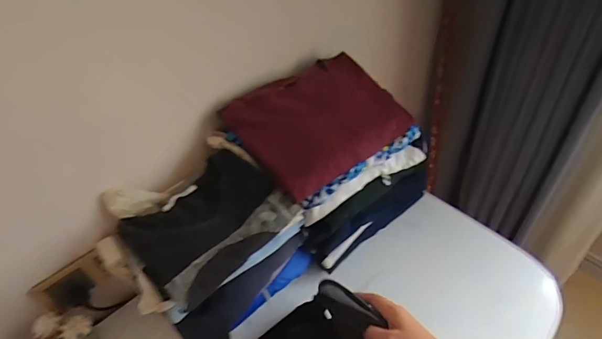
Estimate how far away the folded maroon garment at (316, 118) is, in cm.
65.3
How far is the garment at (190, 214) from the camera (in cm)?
58.2
